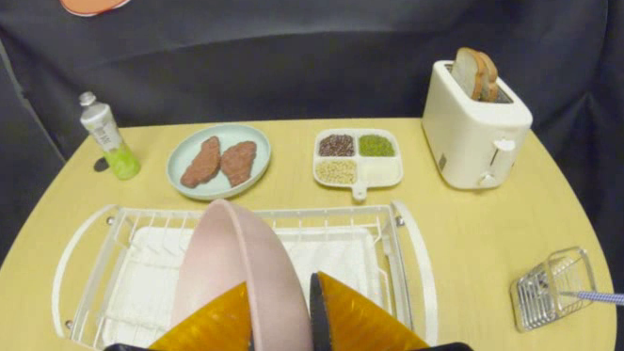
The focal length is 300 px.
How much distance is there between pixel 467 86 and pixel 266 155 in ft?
1.292

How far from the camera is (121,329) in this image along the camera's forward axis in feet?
1.016

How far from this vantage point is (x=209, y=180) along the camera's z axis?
530 mm

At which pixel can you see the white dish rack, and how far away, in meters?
[106,254], 0.357 meters

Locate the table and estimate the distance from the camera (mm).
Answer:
(472, 235), 424 mm

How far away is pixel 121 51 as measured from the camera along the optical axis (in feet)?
1.852

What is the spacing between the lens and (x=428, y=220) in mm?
454

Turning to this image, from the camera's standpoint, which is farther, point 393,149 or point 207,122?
point 207,122

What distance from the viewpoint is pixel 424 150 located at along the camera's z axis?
57.6cm

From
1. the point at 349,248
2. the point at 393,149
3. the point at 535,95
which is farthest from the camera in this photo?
the point at 535,95

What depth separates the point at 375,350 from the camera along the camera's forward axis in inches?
3.20

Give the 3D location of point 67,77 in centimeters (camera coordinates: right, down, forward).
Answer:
(-67.1, -30.0, 58.5)

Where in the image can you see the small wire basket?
(553,289)

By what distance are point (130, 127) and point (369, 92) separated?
0.626 metres

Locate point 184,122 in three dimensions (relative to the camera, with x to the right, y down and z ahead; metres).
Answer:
(-0.340, -0.159, 0.746)

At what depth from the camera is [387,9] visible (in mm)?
537

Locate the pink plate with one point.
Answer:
(238, 264)

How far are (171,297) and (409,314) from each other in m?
0.318

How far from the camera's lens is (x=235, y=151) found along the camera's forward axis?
57.6 centimetres

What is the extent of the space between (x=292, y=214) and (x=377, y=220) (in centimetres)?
12.8

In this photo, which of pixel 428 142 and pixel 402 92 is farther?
pixel 402 92
